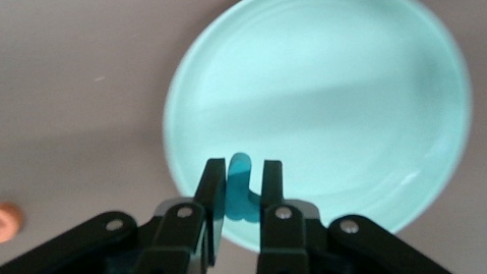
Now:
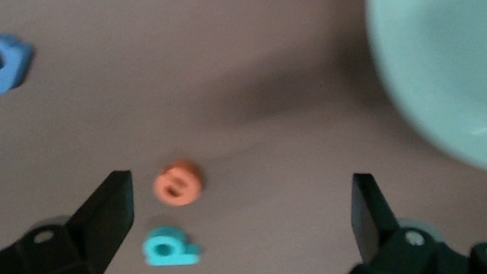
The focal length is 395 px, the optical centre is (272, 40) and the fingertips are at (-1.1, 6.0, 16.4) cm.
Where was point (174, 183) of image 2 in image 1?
out of view
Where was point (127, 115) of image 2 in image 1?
out of view
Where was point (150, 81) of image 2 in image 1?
out of view
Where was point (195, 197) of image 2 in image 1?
[11, 237]
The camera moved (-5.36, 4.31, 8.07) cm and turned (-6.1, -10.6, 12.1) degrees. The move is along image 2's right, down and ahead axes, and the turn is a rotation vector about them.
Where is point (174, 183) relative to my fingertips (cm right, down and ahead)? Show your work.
Match in image 1: out of view, so can't triangulate
Estimated depth: about 22.9 cm
Right of the camera = (x - centre x) * depth / focal length = (174 - 272) * 22.9 / 395 = -5.7 cm
Down from the camera = (y - centre y) * depth / focal length = (183 - 40) * 22.9 / 395 = 8.3 cm
From the fingertips = (right, down, depth) - fingertips = (-5.7, 8.3, 22.9) - (-1.1, 6.0, 16.4) = (-4.6, 2.3, 6.5) cm
Would closing now pinch that exact spot? no
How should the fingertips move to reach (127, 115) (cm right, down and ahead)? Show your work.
Match in image 1: out of view, so can't triangulate
Estimated depth: about 22.2 cm
Right of the camera = (x - centre x) * depth / focal length = (127 - 272) * 22.2 / 395 = -8.1 cm
Down from the camera = (y - centre y) * depth / focal length = (115 - 40) * 22.2 / 395 = 4.2 cm
From the fingertips = (right, down, depth) - fingertips = (-8.1, 4.2, 22.2) - (-1.1, 6.0, 16.4) = (-7.0, -1.8, 5.8) cm
Would closing now pinch that exact spot? no
